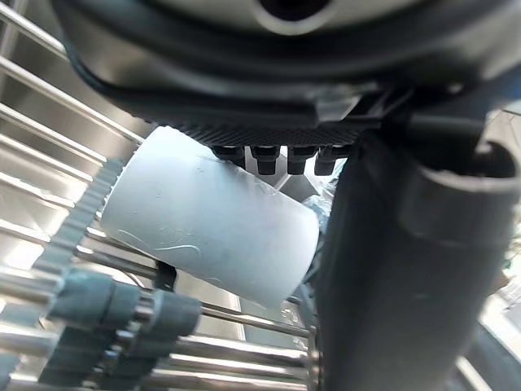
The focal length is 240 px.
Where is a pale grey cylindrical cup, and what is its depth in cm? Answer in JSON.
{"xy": [212, 236], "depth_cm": 11.3}
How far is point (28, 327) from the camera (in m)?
0.071
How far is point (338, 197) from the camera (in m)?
0.061
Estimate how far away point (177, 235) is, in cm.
11.0
